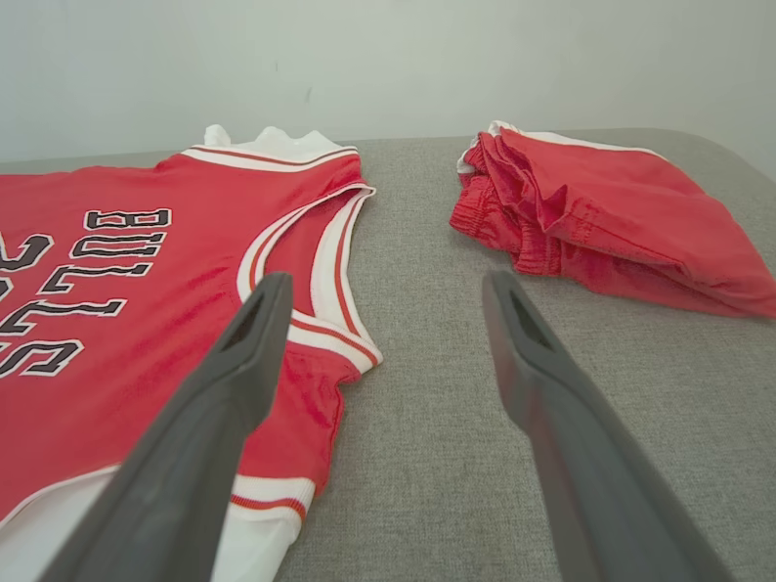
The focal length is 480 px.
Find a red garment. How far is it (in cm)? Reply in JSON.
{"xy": [595, 212], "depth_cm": 22.7}
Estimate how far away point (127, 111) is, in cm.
59.4
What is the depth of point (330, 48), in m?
0.556
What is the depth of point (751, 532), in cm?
17.1
